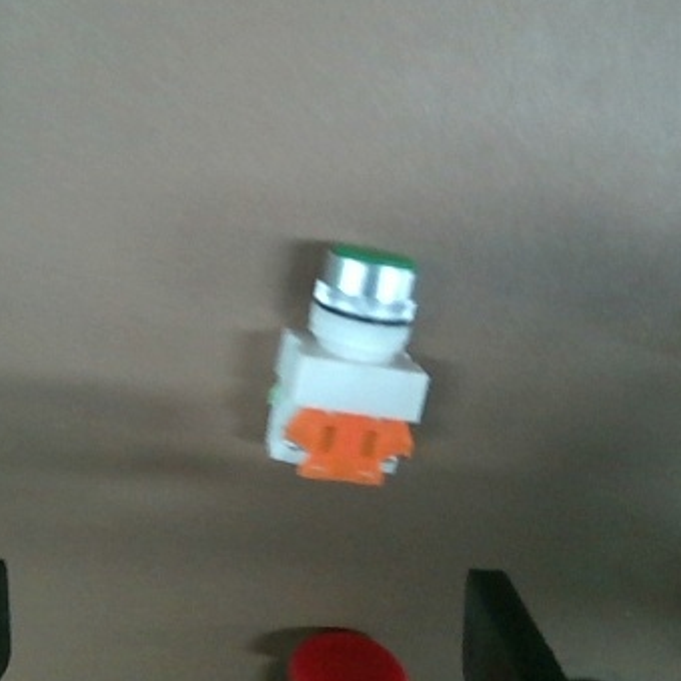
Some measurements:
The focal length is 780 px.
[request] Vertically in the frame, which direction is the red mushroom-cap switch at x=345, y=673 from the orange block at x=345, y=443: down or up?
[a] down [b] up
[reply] a
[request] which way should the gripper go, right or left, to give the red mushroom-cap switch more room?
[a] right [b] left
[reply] b
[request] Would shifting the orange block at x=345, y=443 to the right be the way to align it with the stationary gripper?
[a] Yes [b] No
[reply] b
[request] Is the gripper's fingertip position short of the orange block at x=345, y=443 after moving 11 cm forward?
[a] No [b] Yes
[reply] a
